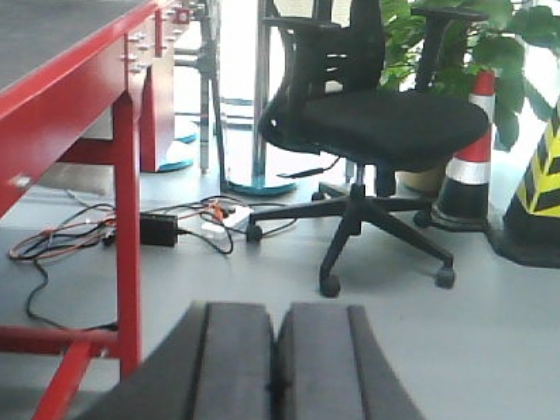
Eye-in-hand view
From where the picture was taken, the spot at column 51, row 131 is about 0.81 m away.
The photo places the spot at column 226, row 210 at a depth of 2.32 m.
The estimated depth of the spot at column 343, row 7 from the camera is 2.20 m.
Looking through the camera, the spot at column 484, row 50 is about 2.25 m away.
